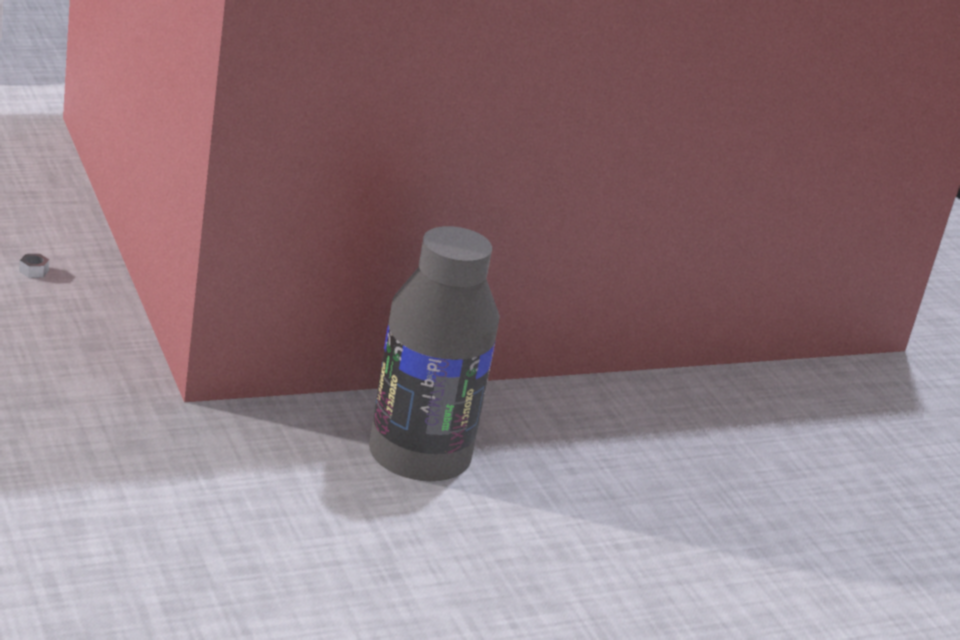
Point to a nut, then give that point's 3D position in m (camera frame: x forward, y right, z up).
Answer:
(34,265), at (0.934, -0.222, 0.027)

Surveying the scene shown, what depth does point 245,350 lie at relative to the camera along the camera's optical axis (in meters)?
0.861

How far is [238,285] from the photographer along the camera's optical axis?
2.758ft

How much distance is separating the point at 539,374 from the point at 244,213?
188mm

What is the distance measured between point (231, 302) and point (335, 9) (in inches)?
5.70

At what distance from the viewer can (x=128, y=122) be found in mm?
939

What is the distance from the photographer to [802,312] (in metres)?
0.976

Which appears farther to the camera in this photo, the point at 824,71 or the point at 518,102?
the point at 824,71

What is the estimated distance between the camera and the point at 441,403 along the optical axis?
82.0 centimetres

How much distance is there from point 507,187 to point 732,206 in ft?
0.408

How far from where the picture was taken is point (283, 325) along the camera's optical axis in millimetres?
861

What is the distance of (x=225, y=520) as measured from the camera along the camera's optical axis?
0.793 metres

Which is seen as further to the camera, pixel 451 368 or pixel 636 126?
pixel 636 126

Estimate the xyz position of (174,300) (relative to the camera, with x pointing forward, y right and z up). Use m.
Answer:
(0.870, -0.142, 0.009)

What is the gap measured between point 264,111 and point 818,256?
1.033ft

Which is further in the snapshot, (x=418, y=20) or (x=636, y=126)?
(x=636, y=126)

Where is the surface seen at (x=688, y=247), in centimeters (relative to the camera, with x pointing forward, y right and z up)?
(92.5, 10.3, 3.6)

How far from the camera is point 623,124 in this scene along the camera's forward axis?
0.871m
